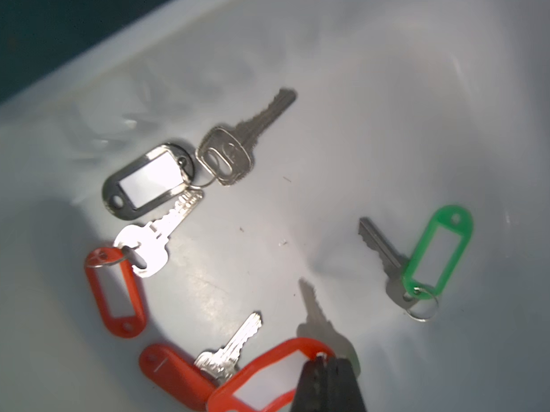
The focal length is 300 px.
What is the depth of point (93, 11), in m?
0.130
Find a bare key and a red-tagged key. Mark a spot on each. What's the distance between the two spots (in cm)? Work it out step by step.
Bare key: pixel (223, 152), depth ≈ 13.5 cm
Red-tagged key: pixel (125, 326), depth ≈ 15.2 cm
Difference in the image plane ≈ 9.7 cm
Depth difference = 15.2 − 13.5 = 1.7 cm
Total distance = √(difference in the image plane² + depth difference²) = √(9.7² + 1.7²) = 9.8 cm
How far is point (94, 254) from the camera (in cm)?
14.1
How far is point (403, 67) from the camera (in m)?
0.130
